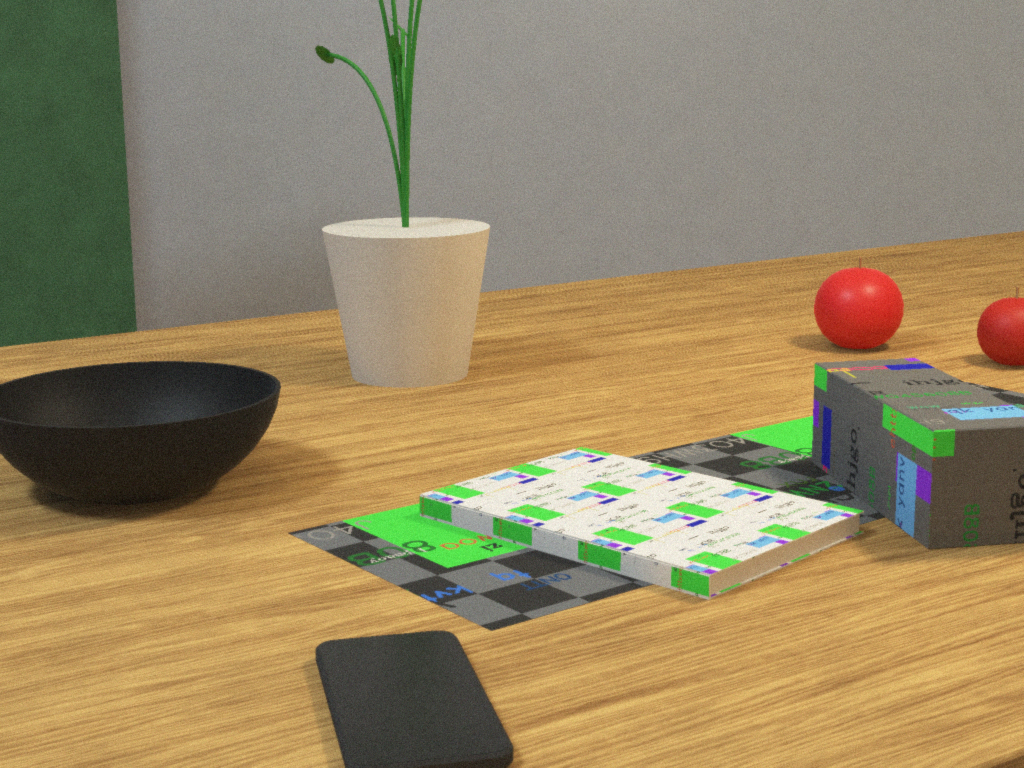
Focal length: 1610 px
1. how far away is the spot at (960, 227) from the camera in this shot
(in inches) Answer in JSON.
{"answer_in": 153.2}
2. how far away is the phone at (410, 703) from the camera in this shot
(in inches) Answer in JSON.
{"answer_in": 28.0}
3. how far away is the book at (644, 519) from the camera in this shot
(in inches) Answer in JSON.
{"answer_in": 37.5}
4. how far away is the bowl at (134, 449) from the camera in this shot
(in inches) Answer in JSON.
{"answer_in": 38.7}
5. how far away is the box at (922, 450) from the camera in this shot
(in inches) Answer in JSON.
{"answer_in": 36.9}
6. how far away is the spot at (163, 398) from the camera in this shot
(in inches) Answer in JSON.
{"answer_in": 45.6}
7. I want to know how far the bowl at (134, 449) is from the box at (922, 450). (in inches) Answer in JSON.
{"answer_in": 18.6}
